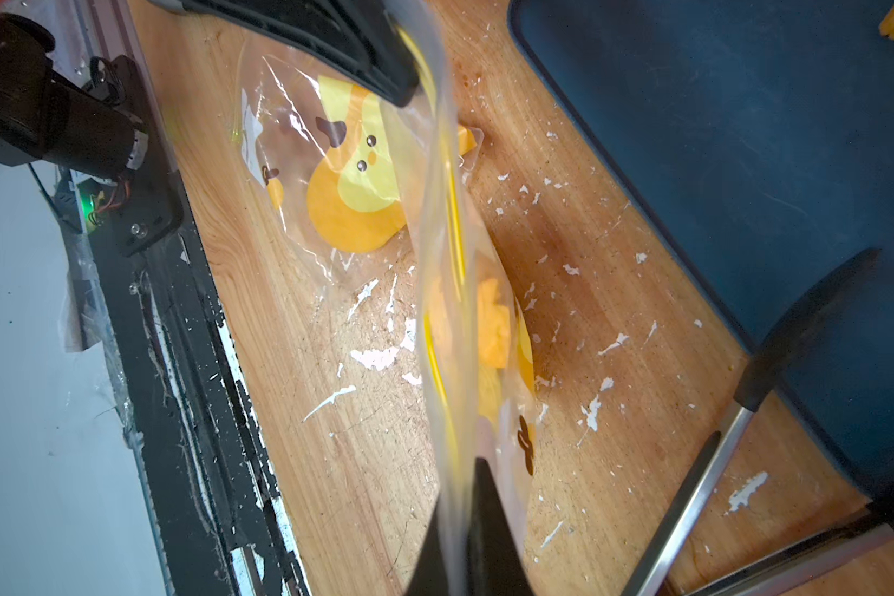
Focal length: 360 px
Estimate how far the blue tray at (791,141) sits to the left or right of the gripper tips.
right 198 mm
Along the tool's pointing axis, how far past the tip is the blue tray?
173 mm
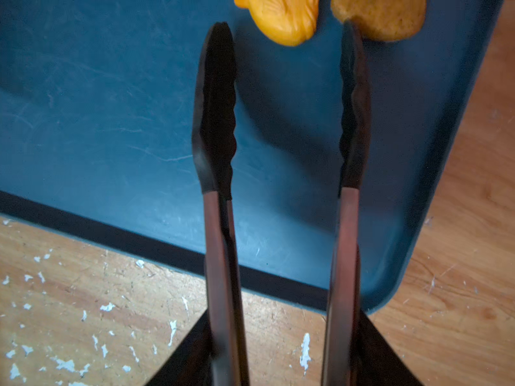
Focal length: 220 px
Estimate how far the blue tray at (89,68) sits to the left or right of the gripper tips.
left 127 mm
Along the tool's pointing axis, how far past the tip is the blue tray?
94 mm
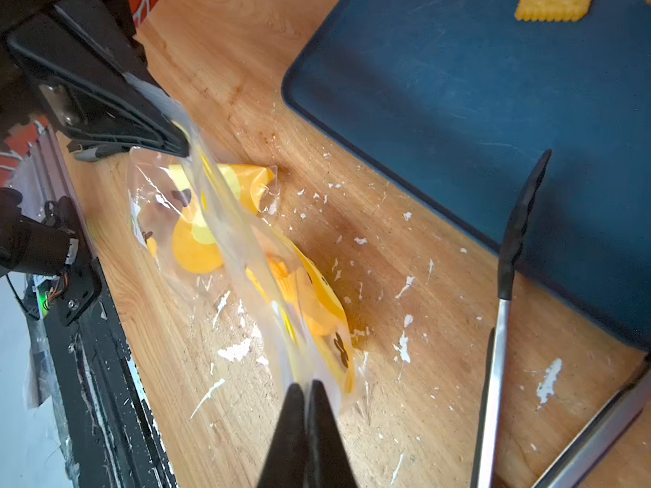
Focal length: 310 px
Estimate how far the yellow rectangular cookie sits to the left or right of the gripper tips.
right 198 mm
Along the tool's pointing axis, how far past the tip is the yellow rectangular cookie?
239 mm
